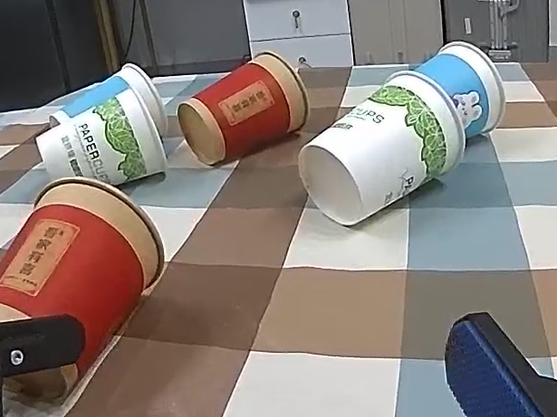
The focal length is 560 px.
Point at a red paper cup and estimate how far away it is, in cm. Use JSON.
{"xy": [88, 249], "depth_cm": 22.7}
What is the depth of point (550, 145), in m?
0.356
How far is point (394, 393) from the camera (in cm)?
19.2
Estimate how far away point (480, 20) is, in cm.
154.1
